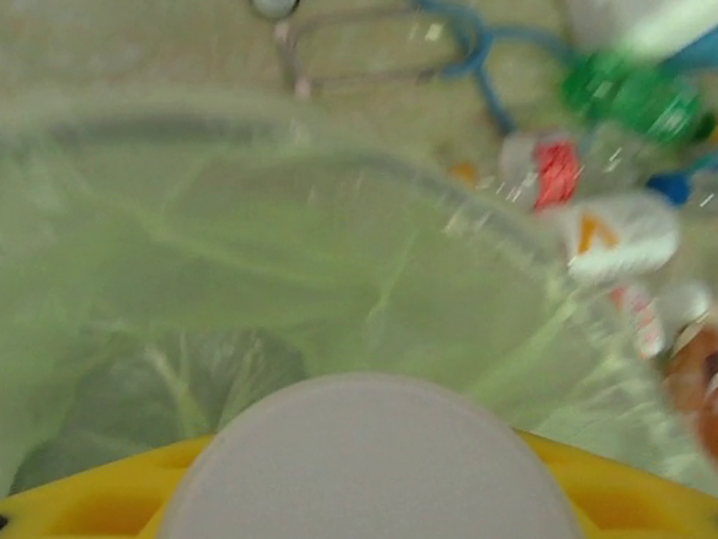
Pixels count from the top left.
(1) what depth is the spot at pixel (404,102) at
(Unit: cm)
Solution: 47.1 cm
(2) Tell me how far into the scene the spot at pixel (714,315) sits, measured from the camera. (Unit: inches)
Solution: 18.8 in
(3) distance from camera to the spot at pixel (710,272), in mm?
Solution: 520 mm
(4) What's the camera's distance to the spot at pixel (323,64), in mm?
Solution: 457 mm
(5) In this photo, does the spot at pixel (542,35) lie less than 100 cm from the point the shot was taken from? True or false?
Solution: True
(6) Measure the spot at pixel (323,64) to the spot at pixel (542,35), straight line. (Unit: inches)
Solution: 8.4 in
